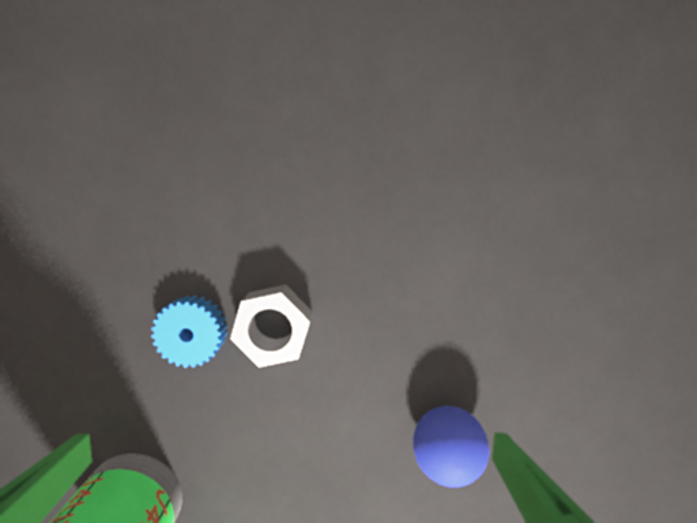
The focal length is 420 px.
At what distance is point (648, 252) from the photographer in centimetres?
24.7

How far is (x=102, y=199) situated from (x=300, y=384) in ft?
0.513

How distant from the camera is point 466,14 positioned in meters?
0.222

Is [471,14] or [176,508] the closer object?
[471,14]

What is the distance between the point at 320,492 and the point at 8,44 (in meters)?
0.313

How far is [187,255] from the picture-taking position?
242mm

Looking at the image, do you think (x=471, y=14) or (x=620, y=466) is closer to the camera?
(x=471, y=14)

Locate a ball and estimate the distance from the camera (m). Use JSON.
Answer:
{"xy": [451, 446], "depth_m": 0.223}

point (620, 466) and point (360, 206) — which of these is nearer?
point (360, 206)

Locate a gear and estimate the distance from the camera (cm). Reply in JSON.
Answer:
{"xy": [181, 338], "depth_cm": 23.8}

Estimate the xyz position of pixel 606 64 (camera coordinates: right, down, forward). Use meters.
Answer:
(0.140, -0.107, 0.228)

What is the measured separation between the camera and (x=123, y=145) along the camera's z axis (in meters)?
0.230

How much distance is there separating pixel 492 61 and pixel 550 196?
3.21 inches

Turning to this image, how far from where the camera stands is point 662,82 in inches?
9.06

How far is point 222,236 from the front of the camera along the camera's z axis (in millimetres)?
240

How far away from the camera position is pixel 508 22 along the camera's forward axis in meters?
0.223

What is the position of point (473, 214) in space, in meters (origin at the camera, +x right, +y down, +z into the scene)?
(0.072, -0.027, 0.241)

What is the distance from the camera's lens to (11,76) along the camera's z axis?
0.223 meters

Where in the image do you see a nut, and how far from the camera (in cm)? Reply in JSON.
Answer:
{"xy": [263, 343], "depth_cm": 24.0}

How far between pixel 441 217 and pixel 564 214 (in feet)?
0.233
